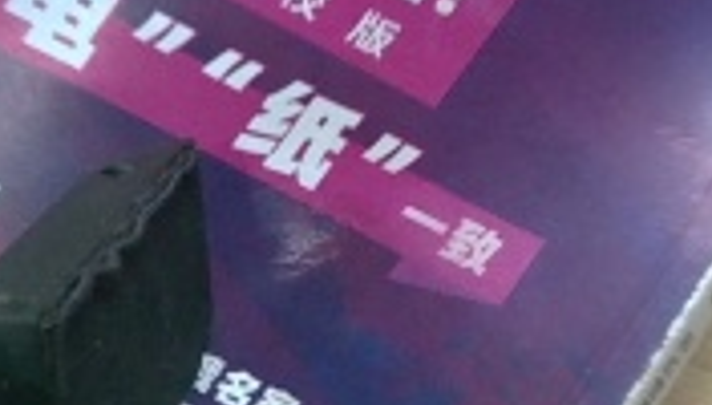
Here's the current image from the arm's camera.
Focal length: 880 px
Query: Work out how far the surface at [515, 147] is from the camera's viewpoint.
1) 22 cm
2) 45 cm
3) 5 cm
4) 11 cm
Result: 4
Query: How far apart are the surface at [552, 301] and the surface at [515, 147] in real space, point to point? Round it.
Result: 2 cm.
Query: 20 cm: is the surface at [317, 22] farther than that from the camera?
1) No
2) Yes
Result: 1
Query: Calculate the distance from the surface at [293, 305] to the surface at [317, 22].
1) 14 cm
2) 28 cm
3) 7 cm
4) 3 cm
Result: 4
Query: Can you tell how far the surface at [293, 305] is from the camera?
1) 15 cm
2) 10 cm
Result: 2
Query: depth from camera for the surface at [552, 301]
1) 21 cm
2) 5 cm
3) 41 cm
4) 10 cm
Result: 4
Query: Let me know the depth of the surface at [297, 38].
1) 21 cm
2) 11 cm
3) 83 cm
4) 42 cm
Result: 2
Query: Tell me the distance from the viewpoint to the surface at [14, 334].
1) 16 cm
2) 6 cm
3) 10 cm
4) 4 cm
Result: 2
